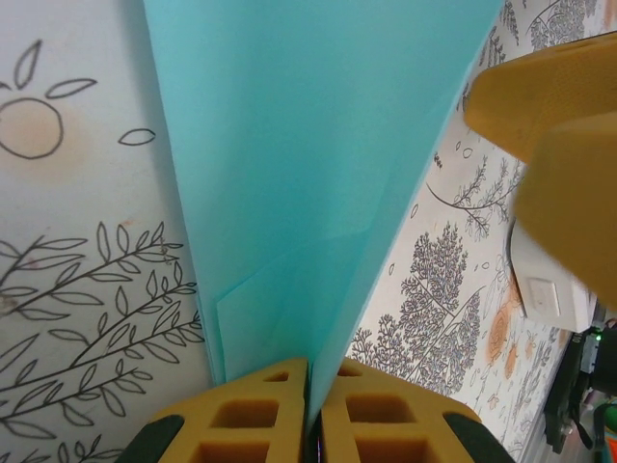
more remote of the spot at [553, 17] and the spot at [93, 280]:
The spot at [553, 17]
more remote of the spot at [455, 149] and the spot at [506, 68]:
The spot at [455, 149]
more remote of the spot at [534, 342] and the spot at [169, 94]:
The spot at [534, 342]
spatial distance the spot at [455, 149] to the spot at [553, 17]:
13.3 cm
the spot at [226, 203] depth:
7.6 cm
